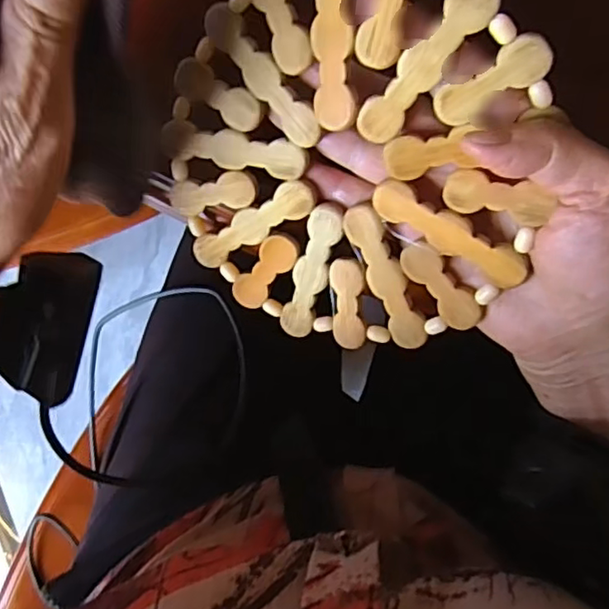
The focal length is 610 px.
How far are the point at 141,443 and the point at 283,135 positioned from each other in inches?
11.77

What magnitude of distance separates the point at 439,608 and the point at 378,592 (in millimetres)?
28

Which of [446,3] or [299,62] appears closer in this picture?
[446,3]

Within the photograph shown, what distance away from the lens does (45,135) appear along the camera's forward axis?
0.190 metres

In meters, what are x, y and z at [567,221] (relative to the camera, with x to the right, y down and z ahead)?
(0.093, -0.030, 0.215)

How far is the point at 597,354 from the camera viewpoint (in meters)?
0.246

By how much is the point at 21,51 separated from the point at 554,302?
20.4 cm

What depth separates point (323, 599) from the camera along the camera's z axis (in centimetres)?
23.5

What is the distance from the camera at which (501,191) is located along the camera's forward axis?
230 millimetres

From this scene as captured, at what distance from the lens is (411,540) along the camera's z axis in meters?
0.339

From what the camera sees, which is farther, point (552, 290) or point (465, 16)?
point (552, 290)

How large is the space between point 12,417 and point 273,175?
0.905 m

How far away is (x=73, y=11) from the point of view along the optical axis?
0.587 feet

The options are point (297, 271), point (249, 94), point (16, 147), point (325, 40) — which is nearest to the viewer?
point (16, 147)

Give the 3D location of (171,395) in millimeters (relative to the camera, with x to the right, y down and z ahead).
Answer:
(-101, 68, 467)

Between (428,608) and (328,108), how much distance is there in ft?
0.653

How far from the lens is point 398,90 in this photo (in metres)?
0.224

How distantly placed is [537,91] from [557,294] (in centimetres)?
7.5

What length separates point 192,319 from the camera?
47.5 centimetres

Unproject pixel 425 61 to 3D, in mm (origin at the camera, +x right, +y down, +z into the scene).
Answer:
(44, -87, 216)

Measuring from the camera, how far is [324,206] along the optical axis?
0.865 feet

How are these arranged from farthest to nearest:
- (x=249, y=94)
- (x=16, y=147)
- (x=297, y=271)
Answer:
(x=297, y=271) → (x=249, y=94) → (x=16, y=147)
